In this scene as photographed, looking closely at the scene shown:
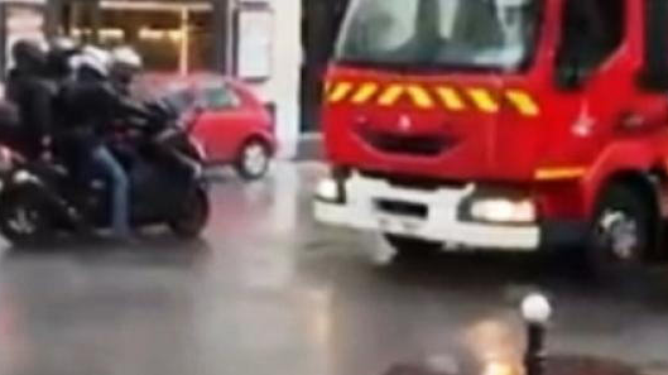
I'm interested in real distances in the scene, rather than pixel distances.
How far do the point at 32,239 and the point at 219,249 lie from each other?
164cm

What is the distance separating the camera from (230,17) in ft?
96.0

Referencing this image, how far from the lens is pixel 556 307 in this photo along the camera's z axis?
12.5 meters

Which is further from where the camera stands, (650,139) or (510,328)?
(650,139)

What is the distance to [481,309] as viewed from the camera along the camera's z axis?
481 inches

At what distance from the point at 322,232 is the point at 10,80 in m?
3.25

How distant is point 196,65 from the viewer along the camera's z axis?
2931 centimetres

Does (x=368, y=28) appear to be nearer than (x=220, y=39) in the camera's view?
Yes

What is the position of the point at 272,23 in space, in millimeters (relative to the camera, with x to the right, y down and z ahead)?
(-1045, -2772, 29915)

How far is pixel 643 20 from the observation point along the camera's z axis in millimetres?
13504

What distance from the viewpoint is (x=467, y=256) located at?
14.9 m

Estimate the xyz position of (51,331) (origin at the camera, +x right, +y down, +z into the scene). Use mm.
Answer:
(-1739, 885, 10917)

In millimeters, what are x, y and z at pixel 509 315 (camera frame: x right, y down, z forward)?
(1187, 862, 12072)

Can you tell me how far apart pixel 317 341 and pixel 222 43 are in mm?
18839

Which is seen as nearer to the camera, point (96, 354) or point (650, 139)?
point (96, 354)

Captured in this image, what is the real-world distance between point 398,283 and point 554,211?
1.29 metres

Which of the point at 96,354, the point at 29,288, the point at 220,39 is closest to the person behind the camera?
the point at 96,354

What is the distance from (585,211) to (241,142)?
33.4ft

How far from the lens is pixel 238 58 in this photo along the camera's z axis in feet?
96.4

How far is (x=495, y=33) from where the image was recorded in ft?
43.2

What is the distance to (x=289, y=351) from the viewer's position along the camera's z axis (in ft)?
34.4

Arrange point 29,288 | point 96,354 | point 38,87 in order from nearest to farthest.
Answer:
1. point 96,354
2. point 29,288
3. point 38,87

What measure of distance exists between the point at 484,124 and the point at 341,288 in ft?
5.21
